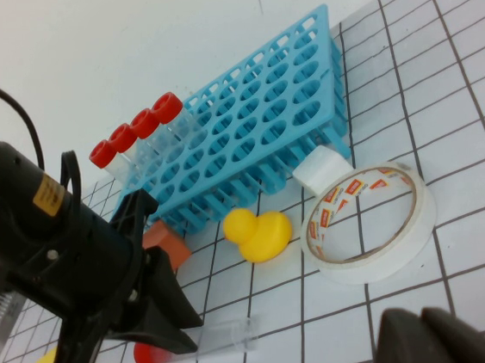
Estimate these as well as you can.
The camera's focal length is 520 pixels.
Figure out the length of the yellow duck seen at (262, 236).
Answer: 5.2 centimeters
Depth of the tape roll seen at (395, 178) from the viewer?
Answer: 37.0 centimeters
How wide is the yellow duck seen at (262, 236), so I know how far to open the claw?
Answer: 3.6 centimeters
